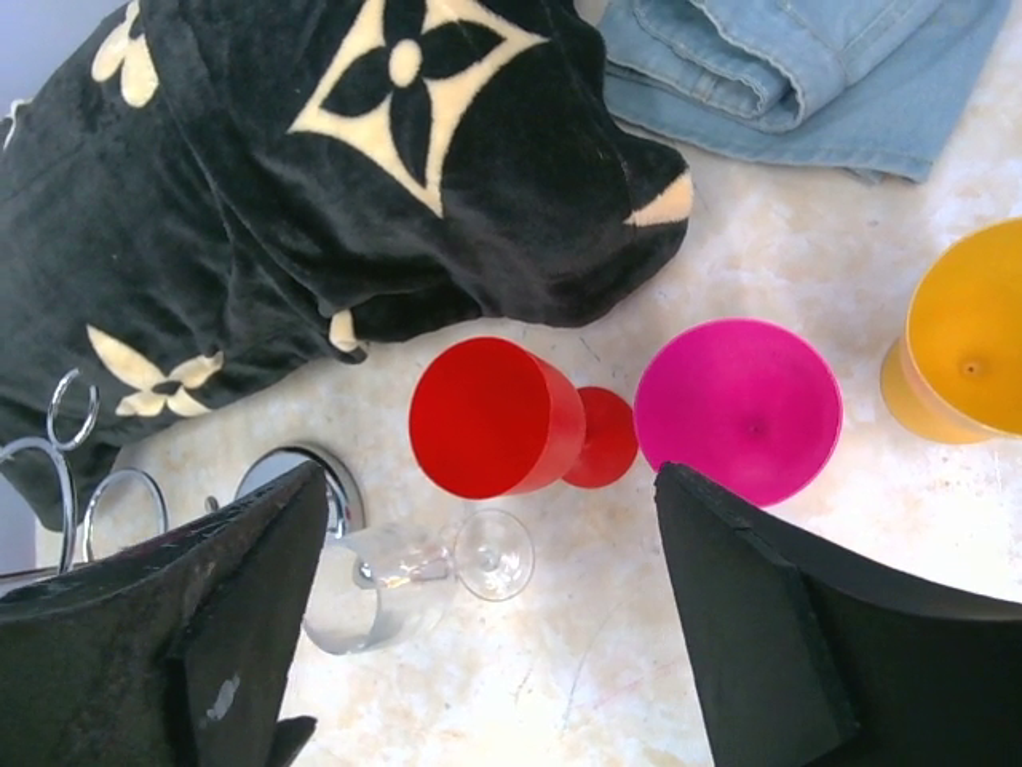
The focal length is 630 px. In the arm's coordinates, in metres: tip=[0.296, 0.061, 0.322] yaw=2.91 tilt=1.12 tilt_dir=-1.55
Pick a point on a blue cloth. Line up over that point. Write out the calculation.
Blue cloth: pixel (856, 87)
Spot straight below the gripper: (706, 496)
Error right in the picture ≈ 0.111 m
Error up in the picture ≈ 0.258 m
Picture right, in the arm's axes = (cos(yaw), sin(yaw)) = (cos(2.91), sin(2.91)) = (-0.973, 0.230)
Picture up, in the arm's axes = (-sin(yaw), cos(yaw)) = (-0.230, -0.973)
Move = error right · picture right + error up · picture up = 0.111 · (-0.973, 0.230) + 0.258 · (-0.230, -0.973) = (-0.167, -0.226) m
New position = tip + move = (0.296, 0.061) + (-0.167, -0.226) = (0.129, -0.165) m
Distance to move = √((-0.167)² + (-0.226)²) = 0.281 m
Lined up already (within 0.02 m)? 0.281 ≥ 0.02, so no
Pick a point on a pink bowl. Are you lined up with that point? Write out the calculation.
Pink bowl: pixel (736, 400)
Spot straight below the gripper: (706, 496)
Error right in the picture ≈ 0.039 m
Error up in the picture ≈ 0.038 m
Picture right, in the arm's axes = (cos(yaw), sin(yaw)) = (cos(2.91), sin(2.91)) = (-0.973, 0.230)
Picture up, in the arm's axes = (-sin(yaw), cos(yaw)) = (-0.230, -0.973)
Move = error right · picture right + error up · picture up = 0.039 · (-0.973, 0.230) + 0.038 · (-0.230, -0.973) = (-0.047, -0.028) m
New position = tip + move = (0.296, 0.061) + (-0.047, -0.028) = (0.249, 0.033) m
Distance to move = √((-0.047)² + (-0.028)²) = 0.055 m
Lined up (within 0.02 m)? 0.055 ≥ 0.02, so no
